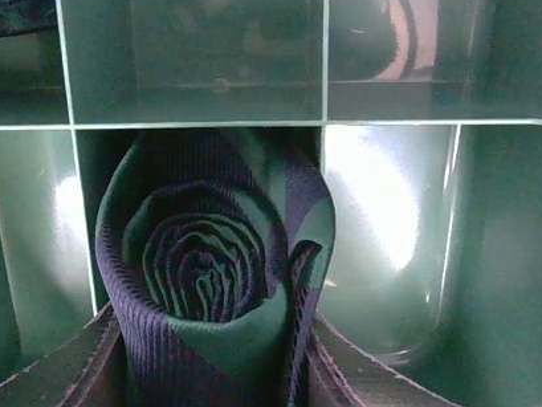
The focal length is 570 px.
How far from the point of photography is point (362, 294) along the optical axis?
0.22 meters

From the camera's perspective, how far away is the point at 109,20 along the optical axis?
164 mm

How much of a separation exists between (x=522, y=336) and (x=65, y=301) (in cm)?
16.4

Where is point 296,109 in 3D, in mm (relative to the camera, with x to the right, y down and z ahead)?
(6, -23, 147)

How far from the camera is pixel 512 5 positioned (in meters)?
0.17

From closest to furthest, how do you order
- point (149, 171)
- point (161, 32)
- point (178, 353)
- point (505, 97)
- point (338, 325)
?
point (178, 353) → point (149, 171) → point (505, 97) → point (161, 32) → point (338, 325)

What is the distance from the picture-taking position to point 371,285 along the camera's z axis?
219 millimetres

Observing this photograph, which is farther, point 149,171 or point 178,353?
point 149,171

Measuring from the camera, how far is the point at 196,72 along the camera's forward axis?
195 millimetres

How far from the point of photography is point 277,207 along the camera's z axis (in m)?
0.14

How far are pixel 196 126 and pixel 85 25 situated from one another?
0.04 meters

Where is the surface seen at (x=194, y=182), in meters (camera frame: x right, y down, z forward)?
(-0.018, -0.005, 0.134)

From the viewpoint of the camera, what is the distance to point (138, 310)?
103 millimetres

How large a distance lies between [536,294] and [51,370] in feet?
0.41

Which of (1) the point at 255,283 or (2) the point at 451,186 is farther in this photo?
(2) the point at 451,186

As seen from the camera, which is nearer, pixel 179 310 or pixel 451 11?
pixel 179 310

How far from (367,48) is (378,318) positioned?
0.327 ft

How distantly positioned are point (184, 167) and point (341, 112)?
41mm

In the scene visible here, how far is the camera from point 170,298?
0.383 feet

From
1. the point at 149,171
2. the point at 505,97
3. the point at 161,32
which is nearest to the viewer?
the point at 149,171

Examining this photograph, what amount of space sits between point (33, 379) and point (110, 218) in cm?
4.6

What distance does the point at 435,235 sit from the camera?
212 mm

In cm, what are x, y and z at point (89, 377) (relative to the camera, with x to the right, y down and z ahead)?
(-2.9, 2.8, 8.7)
